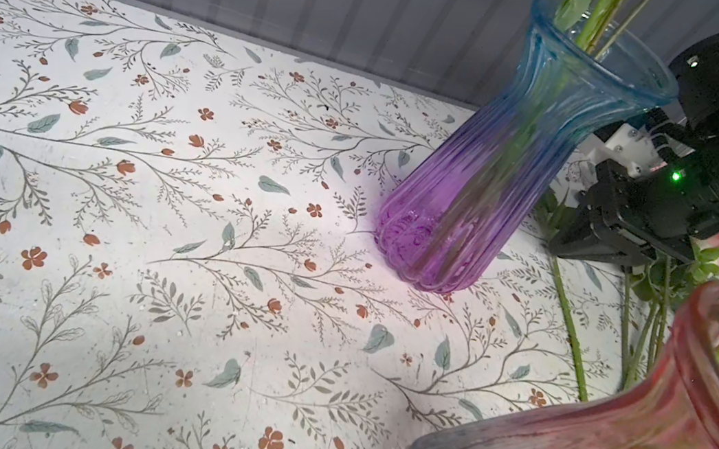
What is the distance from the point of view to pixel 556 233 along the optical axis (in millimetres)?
587

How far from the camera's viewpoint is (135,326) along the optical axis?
0.291 meters

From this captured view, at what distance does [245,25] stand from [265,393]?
0.454 m

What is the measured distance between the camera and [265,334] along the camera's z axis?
0.336 metres

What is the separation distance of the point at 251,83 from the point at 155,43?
110mm

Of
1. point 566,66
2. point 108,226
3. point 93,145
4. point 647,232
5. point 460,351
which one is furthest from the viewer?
point 647,232

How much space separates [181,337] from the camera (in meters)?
0.303

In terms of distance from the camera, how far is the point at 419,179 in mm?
400

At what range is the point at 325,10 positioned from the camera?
593 millimetres

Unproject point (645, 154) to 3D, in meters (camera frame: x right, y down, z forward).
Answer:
(0.278, -0.066, 0.519)

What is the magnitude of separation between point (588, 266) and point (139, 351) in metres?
0.501

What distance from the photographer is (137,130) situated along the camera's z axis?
388 millimetres

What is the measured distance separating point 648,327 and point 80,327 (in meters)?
0.561

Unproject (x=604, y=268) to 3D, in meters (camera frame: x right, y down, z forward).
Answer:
(0.277, 0.048, 0.597)

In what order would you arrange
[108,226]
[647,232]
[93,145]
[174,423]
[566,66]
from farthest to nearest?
1. [647,232]
2. [93,145]
3. [108,226]
4. [566,66]
5. [174,423]

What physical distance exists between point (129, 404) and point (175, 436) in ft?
0.111

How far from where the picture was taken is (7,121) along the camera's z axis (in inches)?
13.02

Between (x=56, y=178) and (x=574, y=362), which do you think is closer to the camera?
(x=56, y=178)

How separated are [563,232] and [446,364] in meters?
0.220

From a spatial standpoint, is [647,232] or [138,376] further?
[647,232]

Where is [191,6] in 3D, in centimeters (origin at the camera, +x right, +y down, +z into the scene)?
(-21.3, -25.7, 55.3)

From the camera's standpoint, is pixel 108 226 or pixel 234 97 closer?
pixel 108 226

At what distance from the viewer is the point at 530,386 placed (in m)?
0.432
